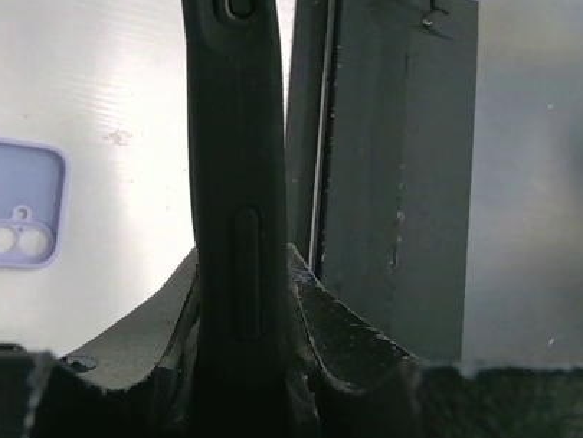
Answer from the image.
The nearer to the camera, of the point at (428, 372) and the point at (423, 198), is the point at (428, 372).
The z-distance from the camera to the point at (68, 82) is 341mm.
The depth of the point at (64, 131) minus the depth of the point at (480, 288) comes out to -122mm.
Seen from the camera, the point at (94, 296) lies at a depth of 343mm.
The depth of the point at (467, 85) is 460mm.
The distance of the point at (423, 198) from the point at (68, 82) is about 270mm.
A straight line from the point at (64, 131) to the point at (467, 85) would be 312mm long.
